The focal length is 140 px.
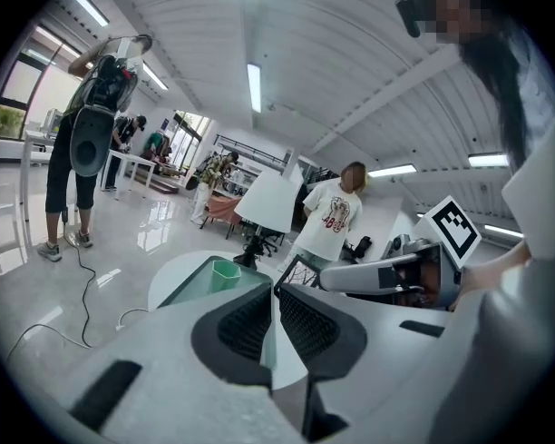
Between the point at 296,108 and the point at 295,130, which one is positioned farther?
the point at 295,130

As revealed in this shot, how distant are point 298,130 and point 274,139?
85.4cm

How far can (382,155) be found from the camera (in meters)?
2.40

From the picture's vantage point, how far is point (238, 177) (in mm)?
3338

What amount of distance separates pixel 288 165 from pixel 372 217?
3405 millimetres

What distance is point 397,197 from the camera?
3.62 m

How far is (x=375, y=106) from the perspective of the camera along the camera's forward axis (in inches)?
49.76

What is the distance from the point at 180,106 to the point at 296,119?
3542 millimetres

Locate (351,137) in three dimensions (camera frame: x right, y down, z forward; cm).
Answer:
(155.2, -175.8, 237.7)

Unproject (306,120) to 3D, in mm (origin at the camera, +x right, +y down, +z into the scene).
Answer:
(628, -2149, 2451)

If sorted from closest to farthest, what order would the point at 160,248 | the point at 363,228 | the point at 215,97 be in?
the point at 160,248
the point at 215,97
the point at 363,228

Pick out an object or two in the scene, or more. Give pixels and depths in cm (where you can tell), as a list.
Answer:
- tray (194, 286): 30.1 cm
- cup (225, 272)

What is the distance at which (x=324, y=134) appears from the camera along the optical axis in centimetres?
275.9

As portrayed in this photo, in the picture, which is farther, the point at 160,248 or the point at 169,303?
the point at 160,248

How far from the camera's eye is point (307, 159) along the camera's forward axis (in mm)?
4036

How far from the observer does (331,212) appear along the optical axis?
39.68 inches

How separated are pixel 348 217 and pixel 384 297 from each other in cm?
102.1

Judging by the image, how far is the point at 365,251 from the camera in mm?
4188
